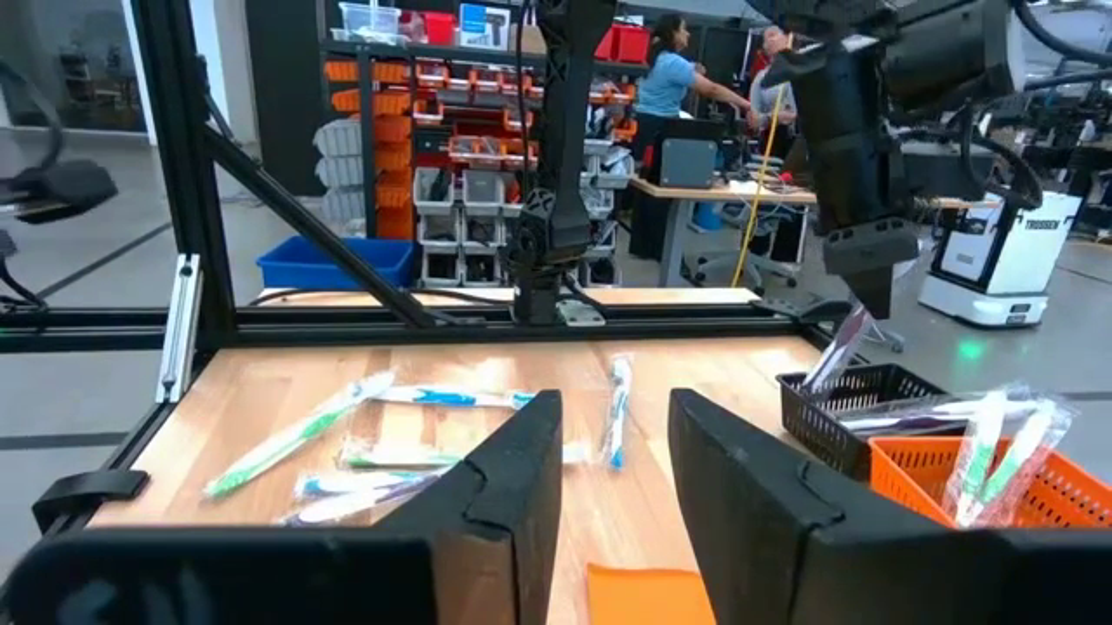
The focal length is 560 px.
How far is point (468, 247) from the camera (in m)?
2.266
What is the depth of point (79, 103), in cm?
461.0
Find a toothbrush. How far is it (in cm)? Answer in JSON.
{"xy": [284, 443], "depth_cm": 45.3}
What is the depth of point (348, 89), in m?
2.450
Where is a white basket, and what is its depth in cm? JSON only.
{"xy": [430, 207], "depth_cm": 220.6}
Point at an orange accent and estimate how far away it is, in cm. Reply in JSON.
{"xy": [1067, 497], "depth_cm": 41.8}
